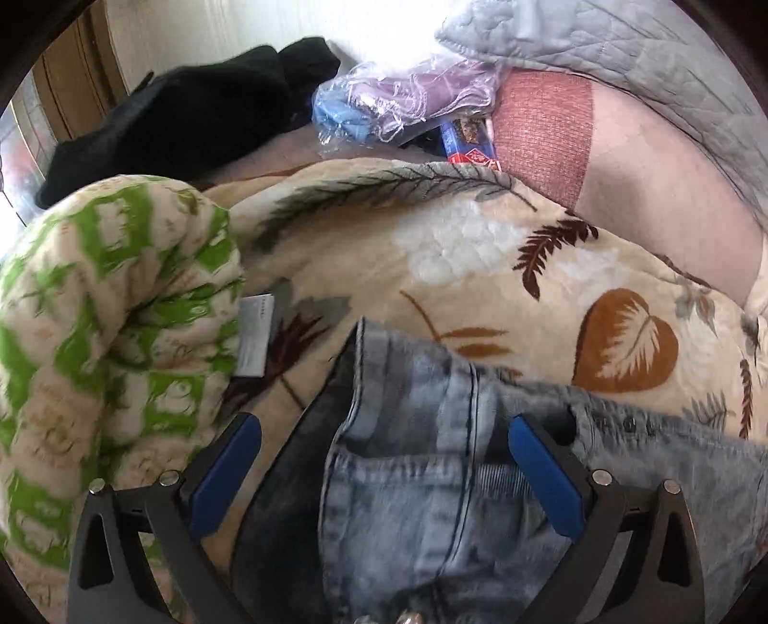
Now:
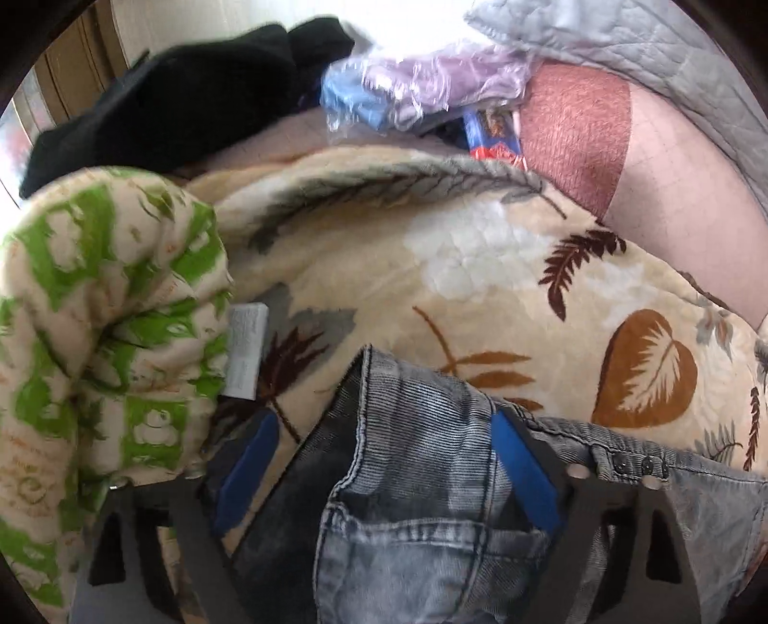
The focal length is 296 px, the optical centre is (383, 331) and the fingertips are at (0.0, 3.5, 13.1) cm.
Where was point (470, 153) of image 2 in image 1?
[446, 159]
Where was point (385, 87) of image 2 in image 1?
[369, 104]
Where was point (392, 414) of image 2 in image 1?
[384, 368]
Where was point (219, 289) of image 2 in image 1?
[234, 277]
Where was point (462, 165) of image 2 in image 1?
[437, 169]
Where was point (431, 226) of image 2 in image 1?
[414, 223]
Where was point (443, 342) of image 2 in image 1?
[428, 320]
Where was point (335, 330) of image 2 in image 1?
[333, 314]
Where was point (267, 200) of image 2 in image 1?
[270, 206]
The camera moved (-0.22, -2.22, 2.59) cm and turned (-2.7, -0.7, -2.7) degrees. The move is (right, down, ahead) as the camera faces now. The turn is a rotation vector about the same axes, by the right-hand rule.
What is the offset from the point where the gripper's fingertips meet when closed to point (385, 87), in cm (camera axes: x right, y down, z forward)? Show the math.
Match in image 1: (369, 104)
Lens distortion: too large to triangulate
Depth by eye ≈ 20.0 cm
Right of the camera ≈ 0.2 cm
Down from the camera ≈ -22.1 cm
Offset = (right, down, depth) - fingertips = (0.2, -22.1, 20.0) - (0.0, 3.5, 13.1) = (0.2, -25.6, 6.9) cm
Between the fingers? no
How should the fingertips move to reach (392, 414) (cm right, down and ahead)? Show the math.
Match in image 1: (384, 368)
Lens distortion: small
Without the rotation = (384, 368) rotated by (2.7, 0.7, 2.7) degrees = (386, 354)
Parallax in y = 354 - 414 = -60 px
Pixels from centre = 354 - 331 = 23 px
Depth = (focal length · move down - pixels from centre · move ahead) / parallax = (296 · (-2.22) - 23 · 2.59) / (-60) = (-657.12 - 59.57) / (-60) = -716.69 / (-60) = 11.9 cm
Right of the camera = (x - centre x) · depth / focal length = (392 - 383) · 11.9 / 296 = 0.4 cm
Down from the camera = (y - centre y) · depth / focal length = (414 - 331) · 11.9 / 296 = 3.3 cm
Offset = (right, down, depth) - fingertips = (0.4, 3.3, 11.9) - (0.0, 3.5, 13.1) = (0.4, -0.2, -1.2) cm
Between the fingers? yes
